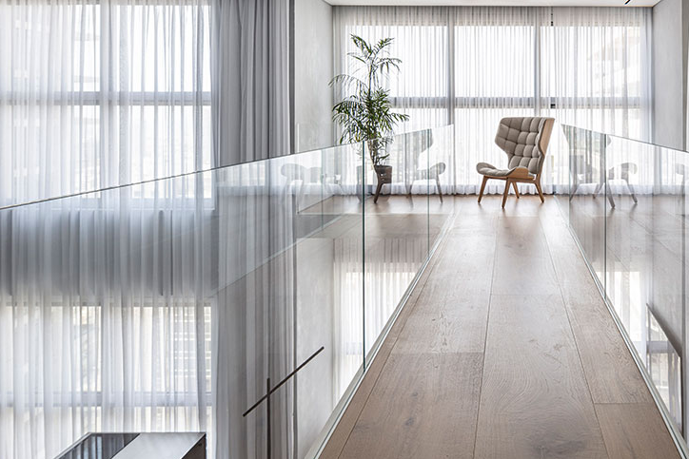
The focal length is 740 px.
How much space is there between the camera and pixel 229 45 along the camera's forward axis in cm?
709

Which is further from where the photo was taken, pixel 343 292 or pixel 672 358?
pixel 343 292

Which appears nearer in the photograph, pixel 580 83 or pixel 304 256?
pixel 304 256

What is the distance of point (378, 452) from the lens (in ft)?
6.97

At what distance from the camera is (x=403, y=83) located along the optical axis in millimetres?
8935

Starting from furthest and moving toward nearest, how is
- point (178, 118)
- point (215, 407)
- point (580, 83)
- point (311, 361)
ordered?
1. point (580, 83)
2. point (178, 118)
3. point (311, 361)
4. point (215, 407)

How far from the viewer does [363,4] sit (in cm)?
853

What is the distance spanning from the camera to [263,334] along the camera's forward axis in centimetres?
165

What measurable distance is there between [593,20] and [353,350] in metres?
7.37

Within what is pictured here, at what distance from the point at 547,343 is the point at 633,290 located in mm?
445

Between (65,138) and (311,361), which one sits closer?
(311,361)

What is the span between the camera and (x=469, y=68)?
29.3ft

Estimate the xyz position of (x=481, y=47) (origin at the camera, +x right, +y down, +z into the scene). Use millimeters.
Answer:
(1633, -2176, 8891)

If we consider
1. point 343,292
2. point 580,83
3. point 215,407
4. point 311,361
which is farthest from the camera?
point 580,83

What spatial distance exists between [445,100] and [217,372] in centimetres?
797

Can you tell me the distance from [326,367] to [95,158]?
559cm

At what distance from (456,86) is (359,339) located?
6671 millimetres

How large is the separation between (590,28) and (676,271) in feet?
24.3

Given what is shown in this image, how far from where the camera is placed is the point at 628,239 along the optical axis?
116 inches

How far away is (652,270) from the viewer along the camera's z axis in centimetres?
253

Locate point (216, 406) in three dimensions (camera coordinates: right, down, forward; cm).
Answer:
(-23, 31, 131)

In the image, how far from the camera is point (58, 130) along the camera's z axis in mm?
7240

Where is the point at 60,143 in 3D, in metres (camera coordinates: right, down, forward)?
(-2.81, -0.85, 7.23)
